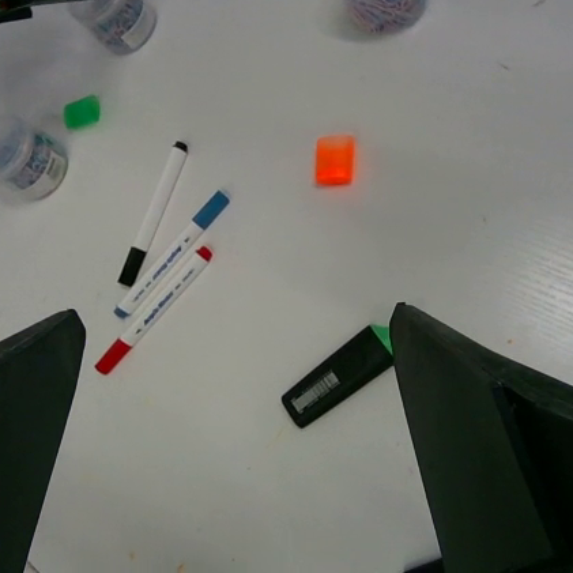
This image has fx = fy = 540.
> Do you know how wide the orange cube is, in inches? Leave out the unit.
1.1
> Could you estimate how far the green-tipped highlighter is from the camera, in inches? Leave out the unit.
12.6
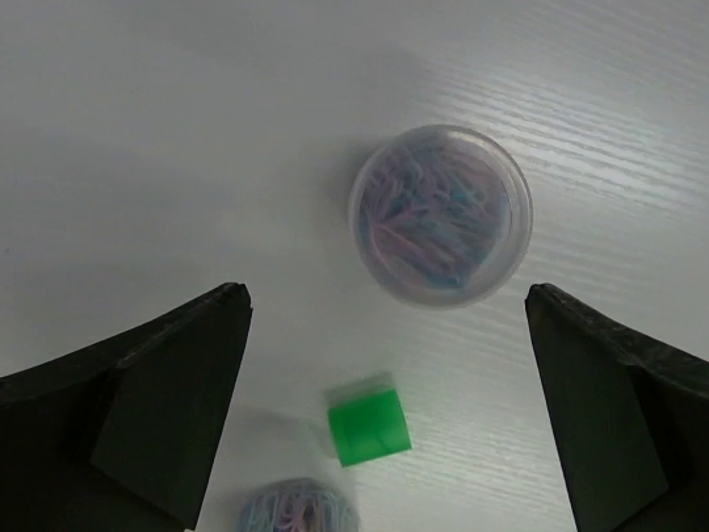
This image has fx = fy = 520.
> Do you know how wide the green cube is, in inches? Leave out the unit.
1.2
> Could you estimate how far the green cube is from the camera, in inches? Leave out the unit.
8.4
